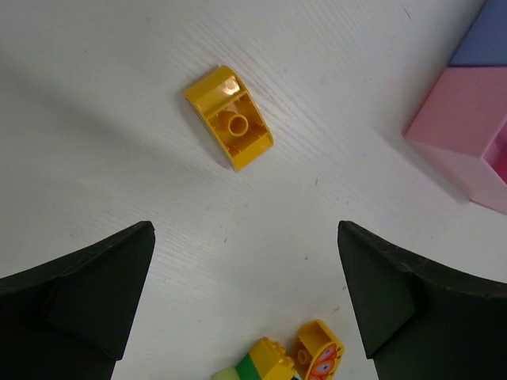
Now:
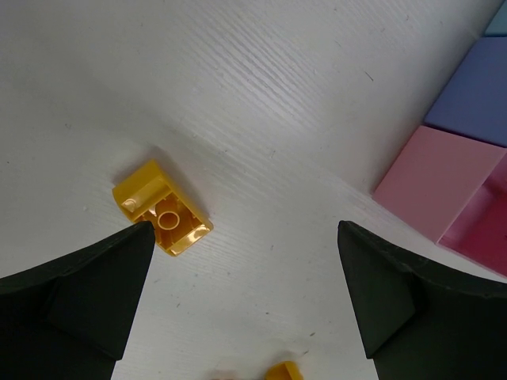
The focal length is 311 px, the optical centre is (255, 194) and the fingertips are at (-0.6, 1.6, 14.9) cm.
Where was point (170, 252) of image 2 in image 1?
[234, 164]
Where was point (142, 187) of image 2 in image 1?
[216, 86]
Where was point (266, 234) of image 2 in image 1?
[313, 165]
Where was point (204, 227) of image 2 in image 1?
[268, 139]
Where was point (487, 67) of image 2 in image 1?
out of view
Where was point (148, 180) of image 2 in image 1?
[222, 81]
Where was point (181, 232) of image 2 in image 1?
[248, 139]
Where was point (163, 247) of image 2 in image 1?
[230, 154]
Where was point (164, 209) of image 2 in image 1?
[235, 112]
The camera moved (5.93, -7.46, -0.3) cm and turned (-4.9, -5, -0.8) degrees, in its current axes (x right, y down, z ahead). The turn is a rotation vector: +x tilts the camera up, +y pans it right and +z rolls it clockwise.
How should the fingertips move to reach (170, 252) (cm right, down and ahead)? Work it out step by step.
Match in image 1: (234, 164)
Lens distortion: small
Corrected for the turn = (234, 164) rotated by (4.9, 5, 0.8) degrees = (262, 137)
Parallax in y = 137 - 252 = -115 px
Pixels from centre = 137 - 194 = -57 px
Depth = (focal length * move down - pixels from centre * move ahead) / parallax = (311 * (-7.46) - (-57) * (-0.3)) / (-115) = (-2320.06 - 17.1) / (-115) = -2337.16 / (-115) = 20.3 cm
Right of the camera = (x - centre x) * depth / focal length = (170 - 255) * 20.3 / 311 = -5.5 cm
Down from the camera = (y - centre y) * depth / focal length = (252 - 194) * 20.3 / 311 = 3.8 cm
Offset = (right, down, depth) - fingertips = (-5.5, 3.8, 20.3) - (-0.6, 1.6, 14.9) = (-4.9, 2.2, 5.4) cm
Between the fingers? no
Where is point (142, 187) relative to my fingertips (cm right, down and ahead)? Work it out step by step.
Match in image 1: (216, 86)
Lens distortion: small
Corrected for the turn = (216, 86) rotated by (4.9, 5, 0.8) degrees = (244, 56)
Parallax in y = 56 - 187 = -131 px
Pixels from centre = 56 - 194 = -138 px
Depth = (focal length * move down - pixels from centre * move ahead) / parallax = (311 * (-7.46) - (-138) * (-0.3)) / (-131) = (-2320.06 - 41.4) / (-131) = -2361.46 / (-131) = 18.0 cm
Right of the camera = (x - centre x) * depth / focal length = (142 - 255) * 18.0 / 311 = -6.5 cm
Down from the camera = (y - centre y) * depth / focal length = (187 - 194) * 18.0 / 311 = -0.4 cm
Offset = (right, down, depth) - fingertips = (-6.5, -0.4, 18.0) - (-0.6, 1.6, 14.9) = (-5.9, -2.0, 3.1) cm
Between the fingers? no
